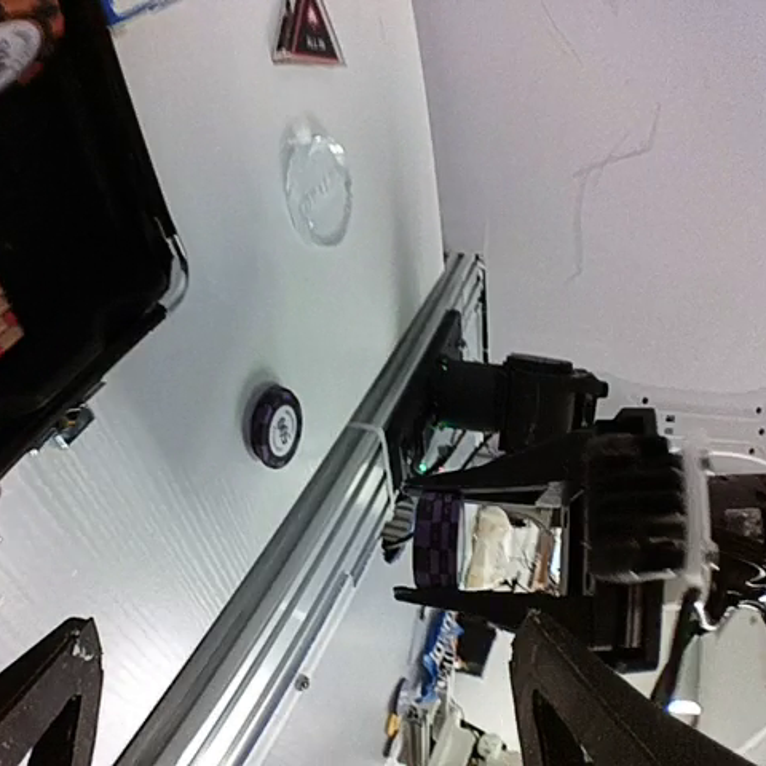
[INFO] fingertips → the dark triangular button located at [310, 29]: 29.2 centimeters
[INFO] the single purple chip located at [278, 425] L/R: Left
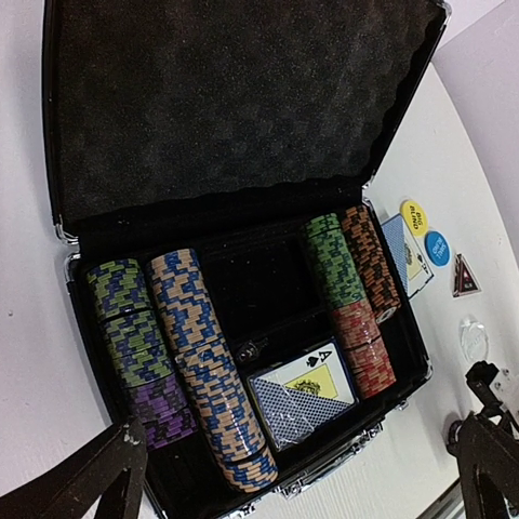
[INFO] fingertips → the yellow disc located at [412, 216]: 42.1 centimeters
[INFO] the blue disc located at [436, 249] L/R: Right
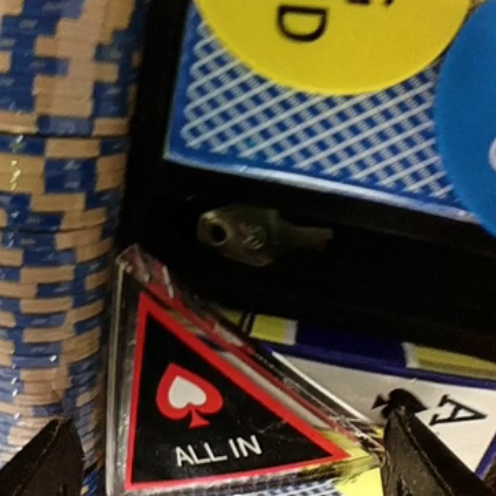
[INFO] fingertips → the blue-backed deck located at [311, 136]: 6.7 centimeters
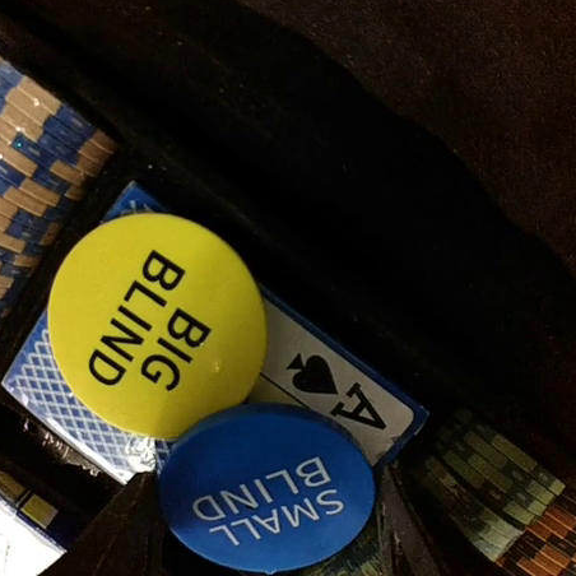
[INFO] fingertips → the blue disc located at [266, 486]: 0.8 centimeters
